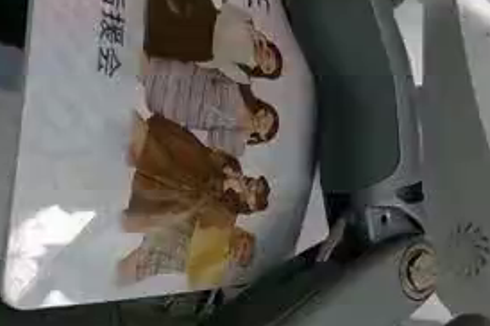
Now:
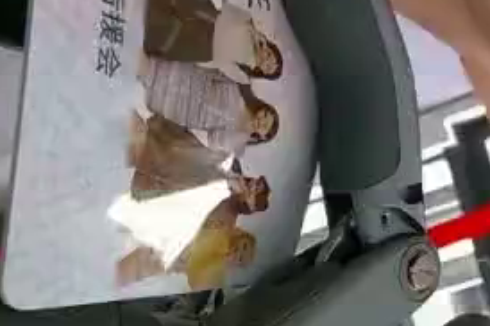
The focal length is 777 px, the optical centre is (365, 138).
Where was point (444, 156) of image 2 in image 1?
out of view
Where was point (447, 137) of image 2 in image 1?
out of view
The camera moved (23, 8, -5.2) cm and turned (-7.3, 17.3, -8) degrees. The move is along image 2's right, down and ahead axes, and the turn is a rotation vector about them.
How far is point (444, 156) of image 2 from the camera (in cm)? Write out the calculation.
Same point in image 1: out of view, so can't triangulate
Estimated depth: about 365.5 cm
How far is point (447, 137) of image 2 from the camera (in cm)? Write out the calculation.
Same point in image 1: out of view, so can't triangulate
Estimated depth: about 360.1 cm
